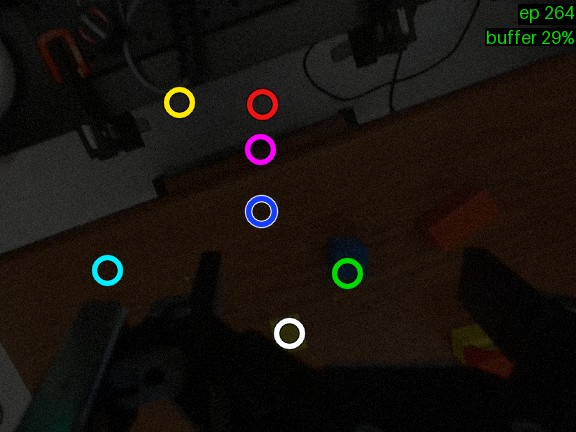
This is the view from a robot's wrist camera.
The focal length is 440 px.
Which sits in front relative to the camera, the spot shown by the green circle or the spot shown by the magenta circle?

That would be the spot shown by the green circle.

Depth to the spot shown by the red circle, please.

117.9 centimetres.

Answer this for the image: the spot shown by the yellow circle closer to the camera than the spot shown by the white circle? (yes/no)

no

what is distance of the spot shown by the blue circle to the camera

Estimated at 41.2 centimetres.

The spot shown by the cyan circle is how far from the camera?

The camera is 41.0 centimetres from the spot shown by the cyan circle.

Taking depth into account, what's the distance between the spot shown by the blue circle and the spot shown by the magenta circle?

Looks like 70.7 centimetres.

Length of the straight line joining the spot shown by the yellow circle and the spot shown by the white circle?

About 88.1 centimetres, straight-line.

